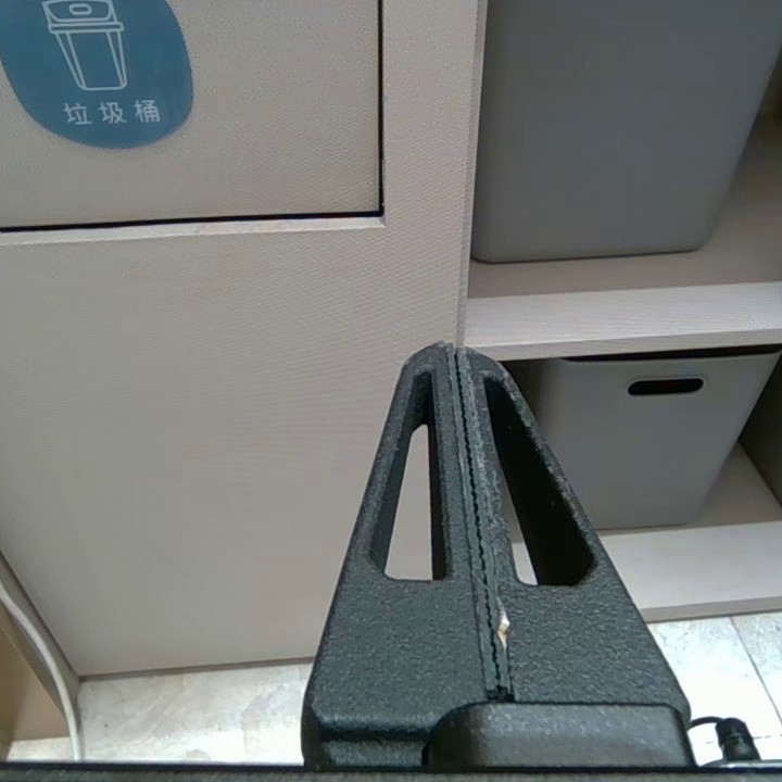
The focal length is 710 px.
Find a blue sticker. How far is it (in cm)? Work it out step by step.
Pixel: (93, 52)
Edges: (7, 74), (190, 74)
Apparent size = 190 - 7 = 183 px
Real size ≈ 9.8 cm
Depth = focal length · real size / apparent size = 710 · 9.8 / 183 = 38.0 cm
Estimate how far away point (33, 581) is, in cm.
67.9
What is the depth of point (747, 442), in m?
0.992
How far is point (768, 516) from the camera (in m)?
0.908
